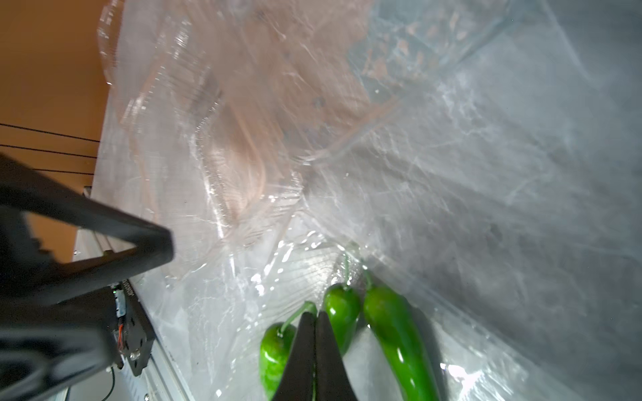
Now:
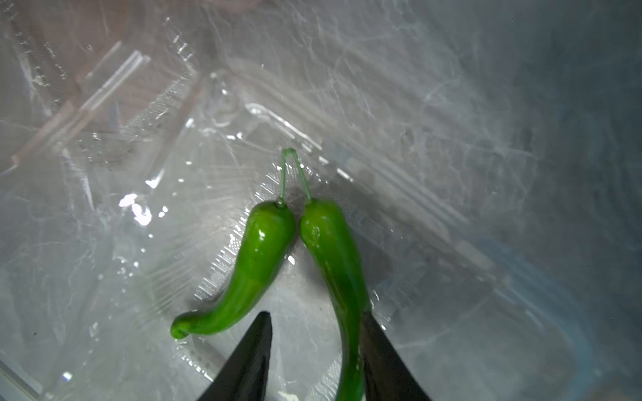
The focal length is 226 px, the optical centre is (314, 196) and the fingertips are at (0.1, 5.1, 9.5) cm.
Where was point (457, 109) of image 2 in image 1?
[554, 205]
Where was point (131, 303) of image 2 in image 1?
[253, 353]
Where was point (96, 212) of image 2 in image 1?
[236, 279]
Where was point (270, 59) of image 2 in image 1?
[352, 169]
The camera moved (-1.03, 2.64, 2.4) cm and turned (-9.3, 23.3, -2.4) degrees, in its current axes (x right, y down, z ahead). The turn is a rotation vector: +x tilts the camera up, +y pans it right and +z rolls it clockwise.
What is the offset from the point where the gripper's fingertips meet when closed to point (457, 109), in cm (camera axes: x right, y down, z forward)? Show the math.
Same point in image 1: (554, 205)
Lens distortion: small, but non-square pixels can throw off triangulation
Depth ≈ 10.7 cm
Right of the camera ≈ 6.8 cm
Down from the camera ≈ -3.8 cm
Offset = (right, down, depth) - fingertips = (6.8, -3.8, 10.7) - (0.1, 5.1, 9.5) = (6.7, -8.9, 1.2) cm
Between the fingers? no
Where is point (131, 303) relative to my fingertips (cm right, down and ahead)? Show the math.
Same point in image 1: (253, 353)
Lens distortion: small, but non-square pixels can throw off triangulation
Depth ≈ 15.1 cm
Right of the camera ≈ -12.3 cm
Down from the camera ≈ 6.7 cm
Offset = (right, down, depth) - fingertips = (-12.3, 6.7, 15.1) - (0.1, 5.1, 9.5) = (-12.4, 1.6, 5.6) cm
Between the fingers? no
